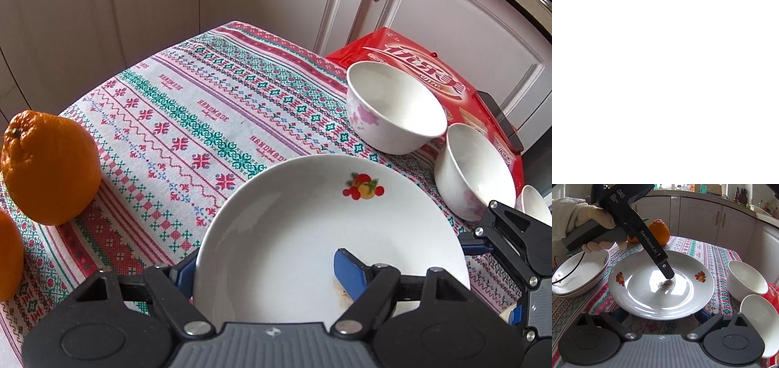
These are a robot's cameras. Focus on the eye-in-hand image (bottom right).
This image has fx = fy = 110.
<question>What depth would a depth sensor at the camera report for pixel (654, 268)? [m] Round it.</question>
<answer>0.20 m</answer>
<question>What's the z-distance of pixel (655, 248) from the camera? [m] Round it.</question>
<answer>0.13 m</answer>
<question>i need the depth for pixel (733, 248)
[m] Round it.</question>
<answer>0.85 m</answer>
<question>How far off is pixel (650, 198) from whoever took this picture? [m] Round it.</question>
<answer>0.76 m</answer>
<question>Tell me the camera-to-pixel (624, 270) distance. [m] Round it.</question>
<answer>0.18 m</answer>
